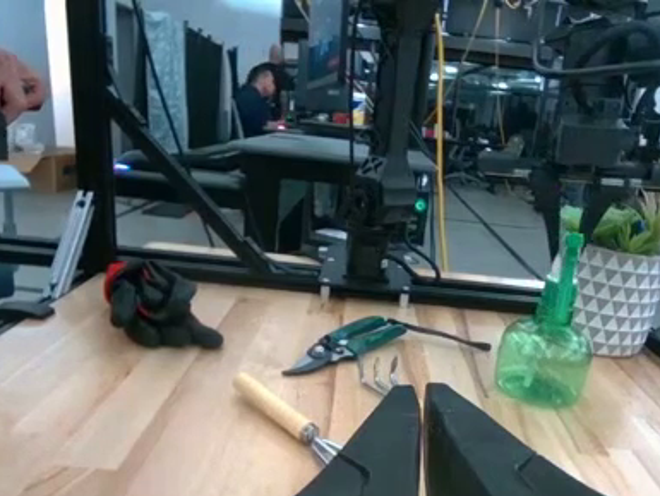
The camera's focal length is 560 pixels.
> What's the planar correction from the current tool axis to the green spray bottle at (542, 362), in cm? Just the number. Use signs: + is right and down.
(14.7, 16.5)
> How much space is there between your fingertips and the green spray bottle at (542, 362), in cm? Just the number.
42.4
